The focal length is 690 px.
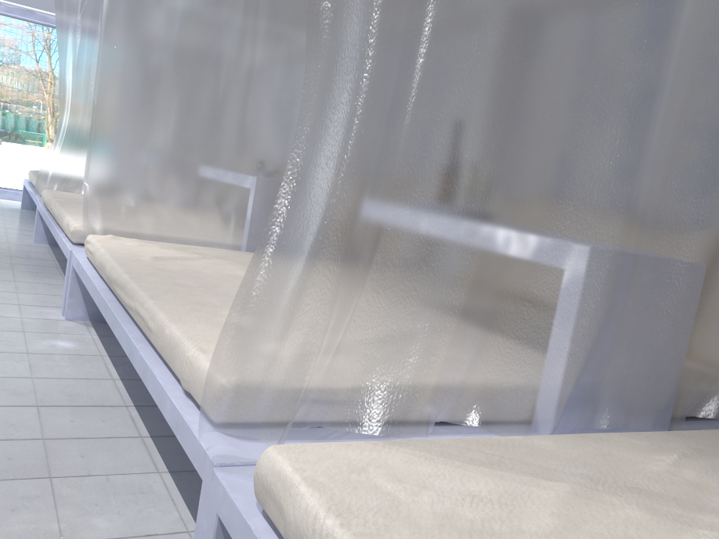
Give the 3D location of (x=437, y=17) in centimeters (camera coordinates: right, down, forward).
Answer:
(13, -43, 119)

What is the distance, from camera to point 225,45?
3208 mm

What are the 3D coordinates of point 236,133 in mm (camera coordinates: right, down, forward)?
(-586, -648, 3317)

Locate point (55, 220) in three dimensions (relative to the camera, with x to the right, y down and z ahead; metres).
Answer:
(-1.74, -0.28, 4.00)

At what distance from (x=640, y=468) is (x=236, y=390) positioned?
688mm

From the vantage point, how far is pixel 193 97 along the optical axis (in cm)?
317

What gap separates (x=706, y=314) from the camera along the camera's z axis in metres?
1.65

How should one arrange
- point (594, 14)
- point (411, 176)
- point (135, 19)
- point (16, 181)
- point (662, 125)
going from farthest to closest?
1. point (16, 181)
2. point (135, 19)
3. point (662, 125)
4. point (594, 14)
5. point (411, 176)

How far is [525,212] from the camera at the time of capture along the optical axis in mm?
1365

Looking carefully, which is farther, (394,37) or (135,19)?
(135,19)

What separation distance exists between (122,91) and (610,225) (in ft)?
7.70

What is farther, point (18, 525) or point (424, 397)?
point (18, 525)

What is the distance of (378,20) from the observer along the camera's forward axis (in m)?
1.09

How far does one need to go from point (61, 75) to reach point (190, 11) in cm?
229

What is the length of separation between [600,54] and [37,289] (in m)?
3.06

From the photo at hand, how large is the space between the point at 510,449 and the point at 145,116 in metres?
2.48

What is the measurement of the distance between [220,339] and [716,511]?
2.61 ft

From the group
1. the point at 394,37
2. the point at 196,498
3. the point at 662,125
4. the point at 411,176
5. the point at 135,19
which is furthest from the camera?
the point at 135,19

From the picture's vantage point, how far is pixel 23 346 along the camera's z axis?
2.56 meters

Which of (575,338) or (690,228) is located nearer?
(575,338)

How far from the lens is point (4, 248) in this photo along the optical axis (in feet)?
14.9

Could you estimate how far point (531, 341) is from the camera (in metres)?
1.43

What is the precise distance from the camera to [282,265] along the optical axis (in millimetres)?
1161
